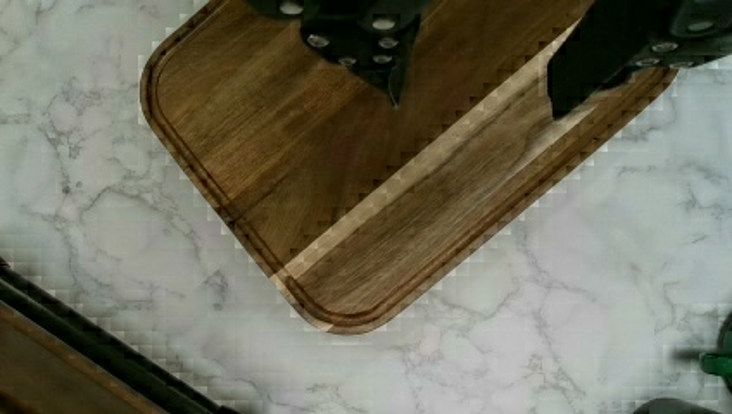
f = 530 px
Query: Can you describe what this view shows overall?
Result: A brown wooden board with rounded corners, a groove around its edge and a pale stripe lies on a white marble-patterned surface, with two black gripper jaws reaching in from the top. A dark-edged brown object is partly visible at the bottom left. At the right edge there is part of a green object, with something grey just below it.
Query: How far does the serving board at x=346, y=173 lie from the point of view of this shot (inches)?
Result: 17.5 inches.
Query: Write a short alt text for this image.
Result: A robot gripper's black jaws hover over a wooden board with rounded corners on a marble-patterned surface.
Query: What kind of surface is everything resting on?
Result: It is a white surface with grey, marble-like veining.
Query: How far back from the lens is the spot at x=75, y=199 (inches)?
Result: 18.9 inches.
